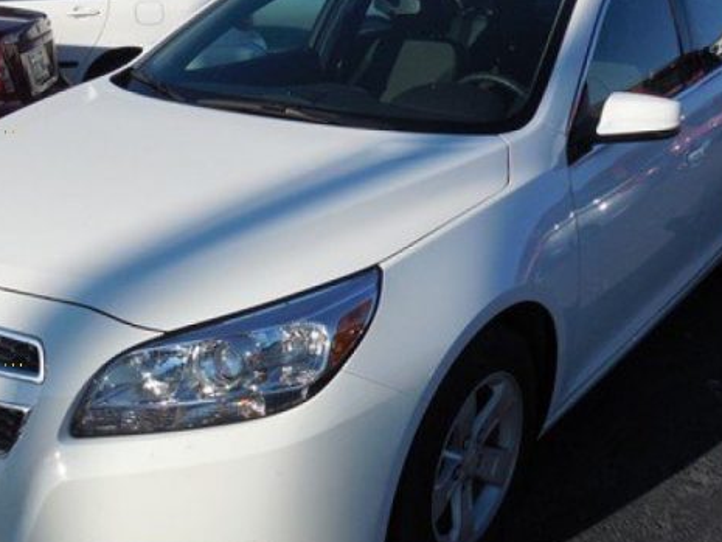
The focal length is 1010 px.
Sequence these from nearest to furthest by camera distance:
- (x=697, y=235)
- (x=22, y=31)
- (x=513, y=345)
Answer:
(x=513, y=345) → (x=697, y=235) → (x=22, y=31)

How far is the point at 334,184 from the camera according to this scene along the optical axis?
2.58 metres

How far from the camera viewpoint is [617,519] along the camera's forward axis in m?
3.05

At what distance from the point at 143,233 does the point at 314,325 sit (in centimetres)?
50

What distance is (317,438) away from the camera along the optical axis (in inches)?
81.6

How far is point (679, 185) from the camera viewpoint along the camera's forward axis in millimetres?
3608

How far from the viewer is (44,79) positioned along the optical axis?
5679 mm

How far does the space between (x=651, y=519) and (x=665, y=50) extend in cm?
173

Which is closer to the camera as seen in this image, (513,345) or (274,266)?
(274,266)

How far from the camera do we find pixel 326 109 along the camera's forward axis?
10.2 ft

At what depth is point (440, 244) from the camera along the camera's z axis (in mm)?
2397

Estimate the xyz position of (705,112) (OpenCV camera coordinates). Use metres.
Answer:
(1.30, -0.60, 3.89)

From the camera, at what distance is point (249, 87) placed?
3.35m

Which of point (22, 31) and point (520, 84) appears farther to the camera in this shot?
point (22, 31)

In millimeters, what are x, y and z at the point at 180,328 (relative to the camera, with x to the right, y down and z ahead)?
(-375, 120, 2087)

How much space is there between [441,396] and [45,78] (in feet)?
13.7

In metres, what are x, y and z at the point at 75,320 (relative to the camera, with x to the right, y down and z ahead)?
(-0.59, 0.10, 2.07)

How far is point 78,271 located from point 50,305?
12cm

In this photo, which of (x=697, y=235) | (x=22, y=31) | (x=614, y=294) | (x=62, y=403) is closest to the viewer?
(x=62, y=403)

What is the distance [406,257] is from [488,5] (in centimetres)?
140

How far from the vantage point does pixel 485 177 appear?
2.67 meters

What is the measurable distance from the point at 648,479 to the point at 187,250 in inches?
71.1

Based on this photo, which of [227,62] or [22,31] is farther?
[22,31]
